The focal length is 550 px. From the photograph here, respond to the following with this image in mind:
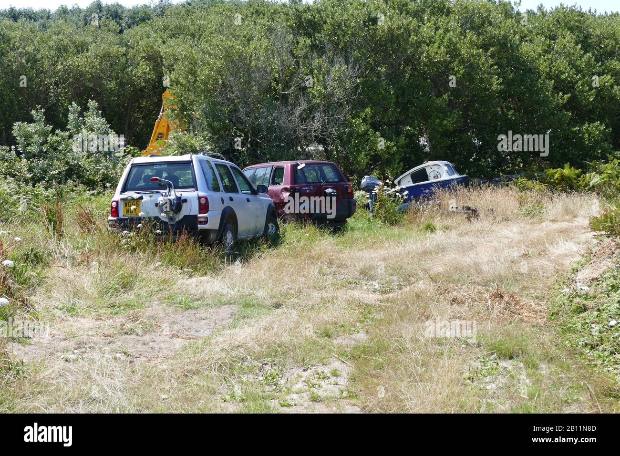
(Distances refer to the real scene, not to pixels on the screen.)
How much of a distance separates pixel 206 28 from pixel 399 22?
948 centimetres

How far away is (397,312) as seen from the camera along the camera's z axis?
6121 mm

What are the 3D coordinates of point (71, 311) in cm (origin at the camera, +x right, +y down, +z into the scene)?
(-268, 94, 622)

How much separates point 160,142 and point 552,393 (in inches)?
670

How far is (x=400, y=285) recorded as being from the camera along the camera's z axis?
25.9 feet

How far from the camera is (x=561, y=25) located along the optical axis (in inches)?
1168

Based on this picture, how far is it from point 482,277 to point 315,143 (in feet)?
40.1

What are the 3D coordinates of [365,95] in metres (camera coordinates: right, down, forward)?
(2.00, -4.83, 20.12)

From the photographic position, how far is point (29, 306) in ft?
20.0

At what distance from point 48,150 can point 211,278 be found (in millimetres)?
9597

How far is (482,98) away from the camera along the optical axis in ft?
75.4

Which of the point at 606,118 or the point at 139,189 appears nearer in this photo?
the point at 139,189

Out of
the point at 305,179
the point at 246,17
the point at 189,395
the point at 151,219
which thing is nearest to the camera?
the point at 189,395

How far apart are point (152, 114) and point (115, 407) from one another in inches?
1196

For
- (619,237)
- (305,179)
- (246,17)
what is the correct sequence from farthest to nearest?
(246,17), (305,179), (619,237)

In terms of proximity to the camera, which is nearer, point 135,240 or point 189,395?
point 189,395

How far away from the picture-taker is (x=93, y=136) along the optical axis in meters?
16.8

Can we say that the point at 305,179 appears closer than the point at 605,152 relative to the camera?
Yes

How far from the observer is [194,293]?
723 centimetres

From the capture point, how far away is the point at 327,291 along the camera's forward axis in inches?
291

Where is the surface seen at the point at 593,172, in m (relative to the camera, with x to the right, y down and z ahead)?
(9.52, -1.85, 18.58)

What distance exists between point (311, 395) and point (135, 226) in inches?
207

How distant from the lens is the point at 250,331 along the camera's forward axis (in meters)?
5.62
